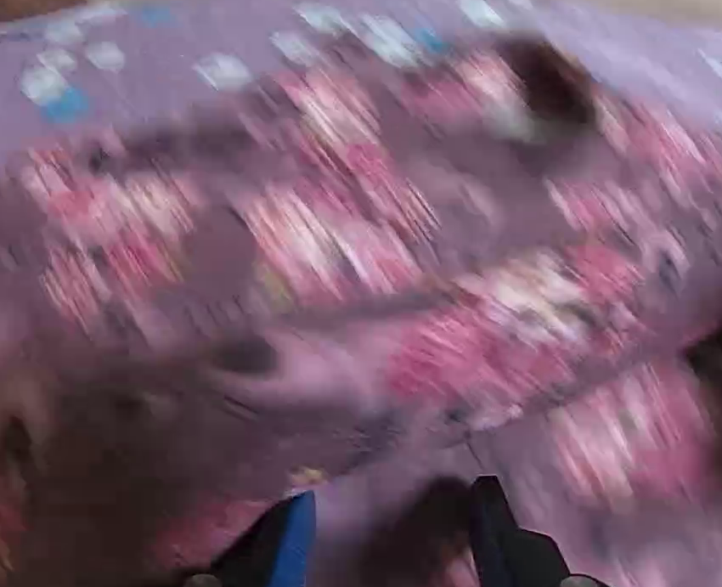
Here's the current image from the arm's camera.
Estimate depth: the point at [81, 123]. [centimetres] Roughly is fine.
22 cm
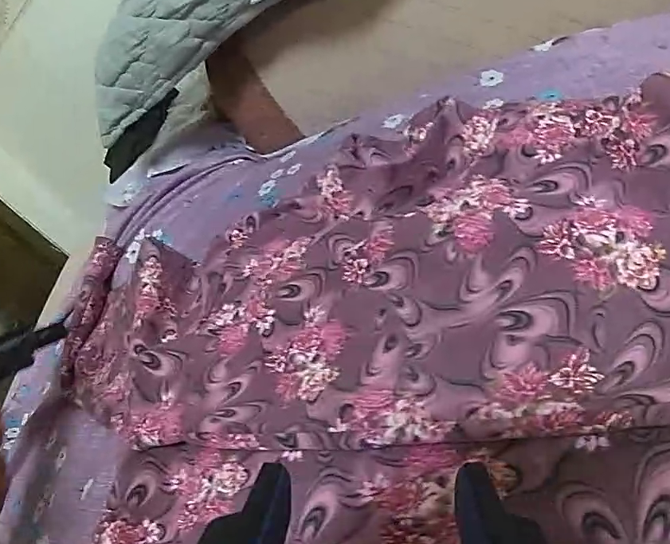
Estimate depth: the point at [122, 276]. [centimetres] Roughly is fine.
58 cm
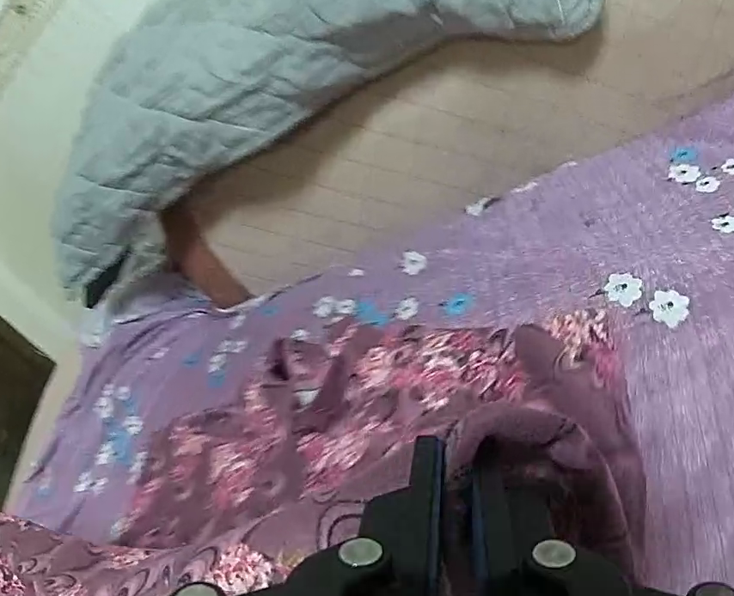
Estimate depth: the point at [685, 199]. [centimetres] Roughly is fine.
30 cm
